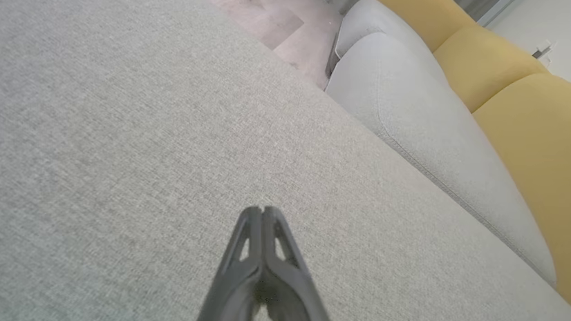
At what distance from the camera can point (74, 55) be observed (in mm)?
187

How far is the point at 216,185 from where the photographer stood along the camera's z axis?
184mm

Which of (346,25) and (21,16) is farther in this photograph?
(346,25)

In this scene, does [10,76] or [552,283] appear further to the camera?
[552,283]

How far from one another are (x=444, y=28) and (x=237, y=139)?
2.796m

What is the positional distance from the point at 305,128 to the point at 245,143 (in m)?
0.083

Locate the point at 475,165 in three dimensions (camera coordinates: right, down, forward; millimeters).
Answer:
(396, 11, 735)

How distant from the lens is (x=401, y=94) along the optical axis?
81.4cm

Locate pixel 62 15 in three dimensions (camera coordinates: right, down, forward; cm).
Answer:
(-14.0, -9.2, 20.7)

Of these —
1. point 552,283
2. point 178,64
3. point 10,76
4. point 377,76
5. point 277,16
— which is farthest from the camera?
point 277,16

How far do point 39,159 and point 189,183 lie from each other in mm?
68

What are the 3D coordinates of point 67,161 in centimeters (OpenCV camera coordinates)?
(-9.6, 0.0, 14.2)

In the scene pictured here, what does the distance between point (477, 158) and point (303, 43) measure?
136.3 cm

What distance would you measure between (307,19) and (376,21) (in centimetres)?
71.9

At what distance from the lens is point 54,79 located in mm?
167

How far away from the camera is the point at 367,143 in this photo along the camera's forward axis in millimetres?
370

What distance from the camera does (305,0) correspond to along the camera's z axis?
2777mm

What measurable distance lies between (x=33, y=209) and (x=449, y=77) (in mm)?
2219

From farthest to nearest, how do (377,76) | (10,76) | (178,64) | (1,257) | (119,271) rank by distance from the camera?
(377,76) > (178,64) > (10,76) > (119,271) > (1,257)

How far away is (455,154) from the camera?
0.706 m

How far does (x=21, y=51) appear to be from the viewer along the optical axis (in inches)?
6.57

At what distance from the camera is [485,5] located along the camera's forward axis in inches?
128.59

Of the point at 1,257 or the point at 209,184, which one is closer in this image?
the point at 1,257
